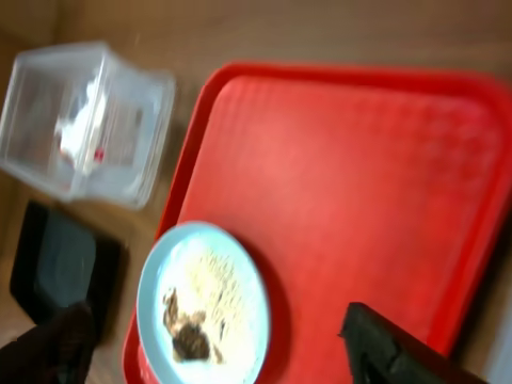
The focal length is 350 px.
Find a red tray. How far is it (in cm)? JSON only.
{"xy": [351, 164], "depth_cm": 29.2}
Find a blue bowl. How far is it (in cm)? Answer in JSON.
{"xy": [149, 313], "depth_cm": 41.8}
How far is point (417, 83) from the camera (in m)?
0.26
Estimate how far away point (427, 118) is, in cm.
25.8
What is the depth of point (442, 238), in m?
0.24
